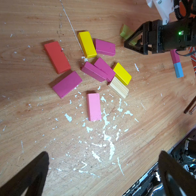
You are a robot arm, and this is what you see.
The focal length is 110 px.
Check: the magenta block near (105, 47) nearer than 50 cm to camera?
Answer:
yes
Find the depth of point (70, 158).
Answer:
It's about 24.3 cm away.
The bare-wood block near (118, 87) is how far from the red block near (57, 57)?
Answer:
Somewhere around 16.0 cm.
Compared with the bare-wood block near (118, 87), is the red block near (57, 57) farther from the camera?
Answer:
no
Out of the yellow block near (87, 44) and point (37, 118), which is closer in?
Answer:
Point (37, 118) is closer to the camera.
